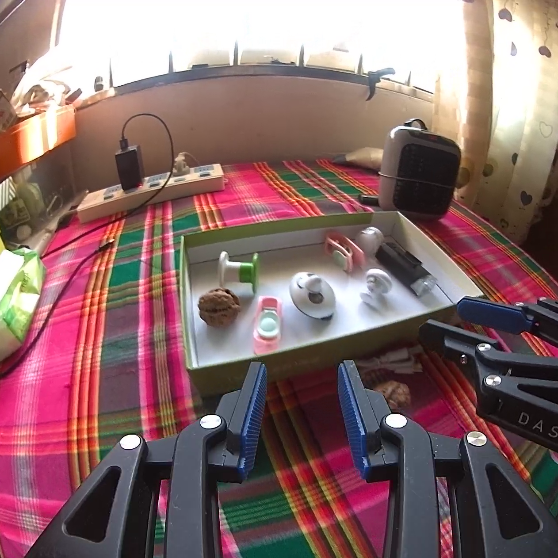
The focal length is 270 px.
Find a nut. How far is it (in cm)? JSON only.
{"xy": [218, 307], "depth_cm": 18.6}
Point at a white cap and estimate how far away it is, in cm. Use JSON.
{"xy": [369, 237], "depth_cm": 26.7}
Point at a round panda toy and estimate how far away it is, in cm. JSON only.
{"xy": [311, 294], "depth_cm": 20.5}
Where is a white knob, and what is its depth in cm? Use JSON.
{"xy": [376, 284], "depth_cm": 22.6}
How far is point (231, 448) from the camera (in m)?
0.070
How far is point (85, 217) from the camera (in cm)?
31.9
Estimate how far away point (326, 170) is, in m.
0.504
